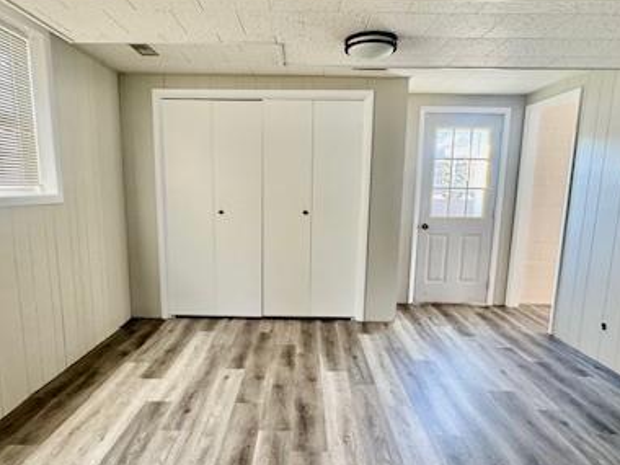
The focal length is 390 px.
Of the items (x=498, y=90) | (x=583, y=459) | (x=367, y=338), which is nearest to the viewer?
(x=583, y=459)

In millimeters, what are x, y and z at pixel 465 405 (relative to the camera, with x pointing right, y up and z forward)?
(968, -1092, 2370)

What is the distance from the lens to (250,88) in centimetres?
366

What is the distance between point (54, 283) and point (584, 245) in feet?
13.2

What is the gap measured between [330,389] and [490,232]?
290cm

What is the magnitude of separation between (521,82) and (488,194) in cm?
115

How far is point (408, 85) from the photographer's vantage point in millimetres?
3743

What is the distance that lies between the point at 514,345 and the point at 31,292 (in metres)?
3.70

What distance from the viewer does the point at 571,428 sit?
2.16m

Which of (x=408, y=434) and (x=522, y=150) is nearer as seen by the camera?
(x=408, y=434)

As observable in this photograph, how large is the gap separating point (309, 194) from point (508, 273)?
252 centimetres

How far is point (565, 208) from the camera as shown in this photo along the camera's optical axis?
3.49 meters

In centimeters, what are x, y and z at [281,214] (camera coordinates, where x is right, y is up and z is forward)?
(-29, 15, 379)

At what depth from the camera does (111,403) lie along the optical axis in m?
2.27

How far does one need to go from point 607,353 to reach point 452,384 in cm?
132

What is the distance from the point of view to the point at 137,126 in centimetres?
364

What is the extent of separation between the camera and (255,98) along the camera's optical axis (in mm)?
3696

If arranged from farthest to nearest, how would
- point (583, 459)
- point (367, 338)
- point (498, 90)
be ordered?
point (498, 90) → point (367, 338) → point (583, 459)

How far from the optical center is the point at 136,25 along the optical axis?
2.10 m

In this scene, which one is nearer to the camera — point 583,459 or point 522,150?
point 583,459

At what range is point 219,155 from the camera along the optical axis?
3.73m

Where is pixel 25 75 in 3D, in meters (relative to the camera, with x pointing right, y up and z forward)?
(-1.76, 0.95, 2.42)

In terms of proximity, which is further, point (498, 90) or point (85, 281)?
point (498, 90)
